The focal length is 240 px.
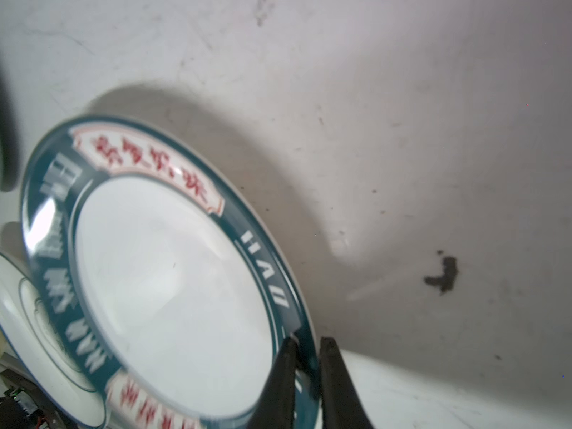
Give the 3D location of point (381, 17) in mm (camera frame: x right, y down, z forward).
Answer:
(25, -48, 61)

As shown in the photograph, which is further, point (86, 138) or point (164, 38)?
point (86, 138)

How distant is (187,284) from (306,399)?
78mm

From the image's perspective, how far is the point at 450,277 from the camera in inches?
2.87

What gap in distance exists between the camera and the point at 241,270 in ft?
0.335

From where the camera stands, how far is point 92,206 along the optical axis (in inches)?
5.28

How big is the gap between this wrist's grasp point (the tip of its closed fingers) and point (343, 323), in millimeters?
18

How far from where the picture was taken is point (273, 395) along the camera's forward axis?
6.6 cm

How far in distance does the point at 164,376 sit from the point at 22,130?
0.166m

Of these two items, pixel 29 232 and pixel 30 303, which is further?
pixel 30 303

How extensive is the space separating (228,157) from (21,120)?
0.498 ft

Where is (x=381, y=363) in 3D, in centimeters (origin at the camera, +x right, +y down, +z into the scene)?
(3.9, 5.6, 9.5)

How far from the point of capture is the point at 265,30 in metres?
0.075

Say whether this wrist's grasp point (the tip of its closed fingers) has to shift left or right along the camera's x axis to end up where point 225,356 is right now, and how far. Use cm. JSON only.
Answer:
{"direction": "left", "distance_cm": 3.8}

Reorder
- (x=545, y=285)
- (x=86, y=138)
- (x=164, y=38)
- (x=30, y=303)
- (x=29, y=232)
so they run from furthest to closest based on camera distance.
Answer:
(x=30, y=303) > (x=29, y=232) > (x=86, y=138) > (x=164, y=38) > (x=545, y=285)

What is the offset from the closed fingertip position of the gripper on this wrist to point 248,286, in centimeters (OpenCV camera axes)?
(-2.3, -2.2, 0.8)

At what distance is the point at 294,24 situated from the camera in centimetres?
7.1

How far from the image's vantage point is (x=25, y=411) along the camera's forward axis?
364 millimetres

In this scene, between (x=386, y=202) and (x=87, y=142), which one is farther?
(x=87, y=142)

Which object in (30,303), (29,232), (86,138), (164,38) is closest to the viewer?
(164,38)

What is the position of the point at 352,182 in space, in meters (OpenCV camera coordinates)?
(0.022, -0.010, 0.077)

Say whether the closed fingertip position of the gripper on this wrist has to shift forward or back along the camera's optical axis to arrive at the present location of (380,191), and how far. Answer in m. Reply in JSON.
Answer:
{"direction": "back", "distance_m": 0.021}

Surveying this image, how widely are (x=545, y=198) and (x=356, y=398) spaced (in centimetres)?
6.7

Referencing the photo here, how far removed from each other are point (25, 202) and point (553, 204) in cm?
23.0

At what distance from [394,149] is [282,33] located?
0.047m

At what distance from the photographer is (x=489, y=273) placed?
0.067 metres

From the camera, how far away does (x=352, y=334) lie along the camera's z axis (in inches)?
3.83
